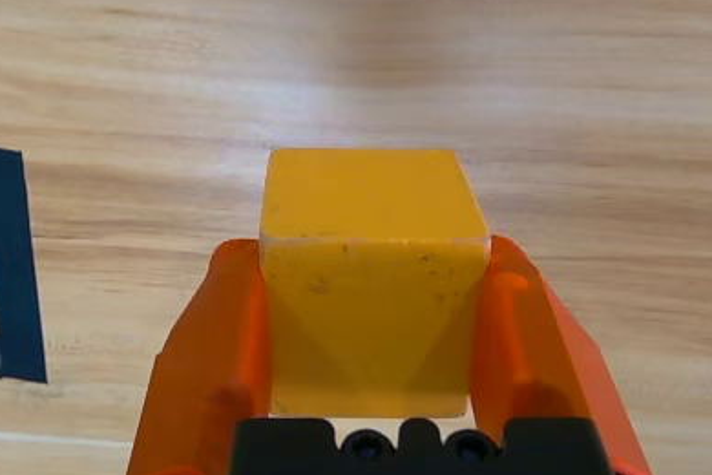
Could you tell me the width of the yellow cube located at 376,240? ~0.038m
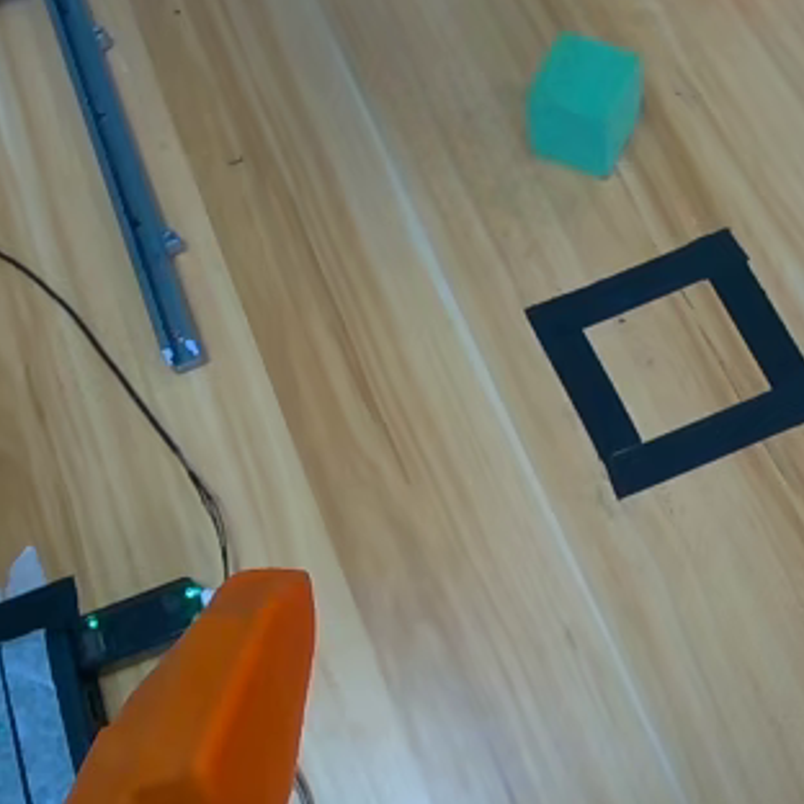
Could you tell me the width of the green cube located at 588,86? ~0.049m
